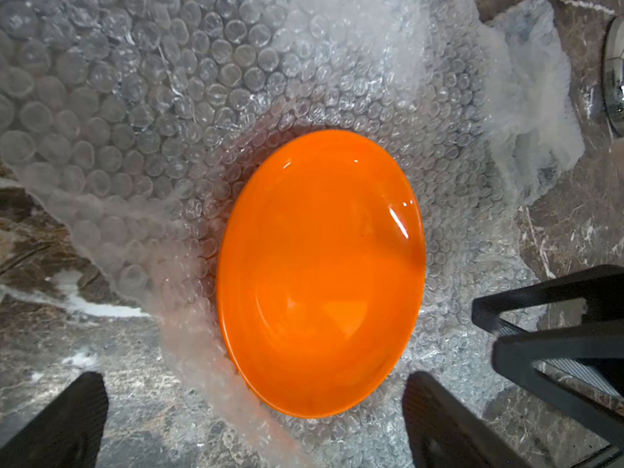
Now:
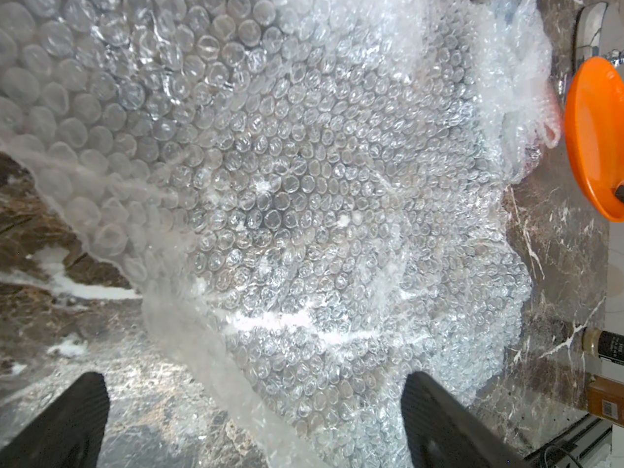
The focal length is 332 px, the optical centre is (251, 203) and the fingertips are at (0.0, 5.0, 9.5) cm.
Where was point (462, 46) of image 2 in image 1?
[470, 69]
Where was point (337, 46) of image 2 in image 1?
[339, 81]
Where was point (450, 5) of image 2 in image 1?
[457, 29]
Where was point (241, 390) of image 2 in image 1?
[243, 402]
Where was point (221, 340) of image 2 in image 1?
[223, 355]
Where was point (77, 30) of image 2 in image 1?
[102, 92]
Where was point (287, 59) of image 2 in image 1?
[290, 98]
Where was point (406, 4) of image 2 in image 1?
[408, 37]
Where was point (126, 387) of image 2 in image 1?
[131, 396]
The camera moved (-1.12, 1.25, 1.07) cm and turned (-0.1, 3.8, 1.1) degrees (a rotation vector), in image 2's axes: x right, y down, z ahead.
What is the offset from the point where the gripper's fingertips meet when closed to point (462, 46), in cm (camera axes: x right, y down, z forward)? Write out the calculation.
Match in image 1: (470, 69)
Lens distortion: small
Corrected for the turn = (470, 69) rotated by (0.1, -3.8, -1.1) degrees = (437, 70)
Parallax in x = 437 − 462 = -25 px
Pixels from centre = 437 − 251 = 186 px
Depth = (focal length × move right − pixels from centre × move ahead) ÷ parallax = (332 × (-1.12) − 186 × 1.07) ÷ (-25) = (-371.84 − 199.02) ÷ (-25) = -570.86 ÷ (-25) = 22.8 cm
Right of the camera ≈ 14.5 cm
Down from the camera ≈ -10.1 cm
From the fingertips = (right, down, depth) − fingertips = (14.5, -10.1, 22.8) − (0.0, 5.0, 9.5) = (14.5, -15.1, 13.3) cm
Between the fingers? no
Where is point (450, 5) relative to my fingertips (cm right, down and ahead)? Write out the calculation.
Match in image 1: (457, 29)
Lens distortion: small
Corrected for the turn = (457, 29) rotated by (0.1, -3.8, -1.1) degrees = (425, 31)
Parallax in y = 31 − 5 = 26 px
Pixels from centre = 31 − 203 = -172 px
Depth = (focal length × move down − pixels from centre × move ahead) ÷ parallax = (332 × 1.25 − (-172) × 1.07) ÷ 26 = (415 − (-184.04)) ÷ 26 = 599.04 ÷ 26 = 23.0 cm
Right of the camera ≈ 13.9 cm
Down from the camera ≈ -12.9 cm
From the fingertips = (right, down, depth) − fingertips = (13.9, -12.9, 23.0) − (0.0, 5.0, 9.5) = (13.9, -17.9, 13.5) cm
Between the fingers? no
